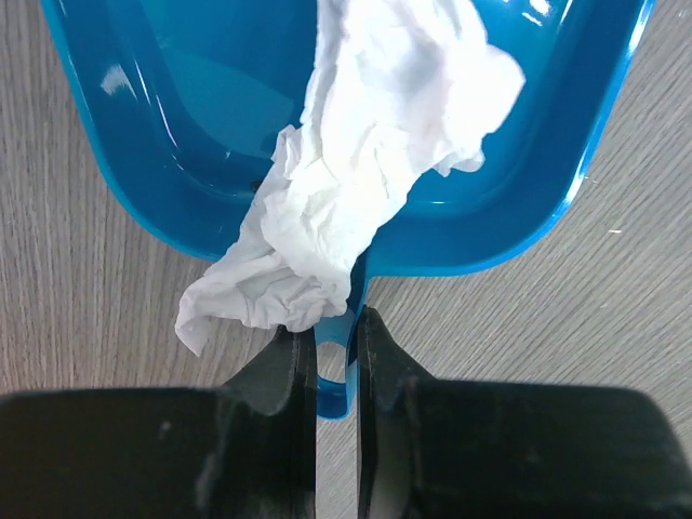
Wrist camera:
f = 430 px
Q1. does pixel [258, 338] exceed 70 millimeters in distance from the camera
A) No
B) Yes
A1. B

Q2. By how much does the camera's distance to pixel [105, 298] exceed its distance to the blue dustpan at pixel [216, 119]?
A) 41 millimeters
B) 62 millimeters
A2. A

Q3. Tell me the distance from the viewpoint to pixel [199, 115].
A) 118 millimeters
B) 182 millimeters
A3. A

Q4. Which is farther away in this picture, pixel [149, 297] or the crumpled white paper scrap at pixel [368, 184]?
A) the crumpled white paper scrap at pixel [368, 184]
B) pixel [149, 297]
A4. B

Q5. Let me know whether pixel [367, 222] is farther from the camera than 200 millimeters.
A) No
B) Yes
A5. A

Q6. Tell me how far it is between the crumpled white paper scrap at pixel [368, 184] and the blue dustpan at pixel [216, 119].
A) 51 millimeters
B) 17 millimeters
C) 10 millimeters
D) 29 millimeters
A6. A

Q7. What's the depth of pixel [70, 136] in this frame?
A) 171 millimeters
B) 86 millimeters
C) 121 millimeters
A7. C

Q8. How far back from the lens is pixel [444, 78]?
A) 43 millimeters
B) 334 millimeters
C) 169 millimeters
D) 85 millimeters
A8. D

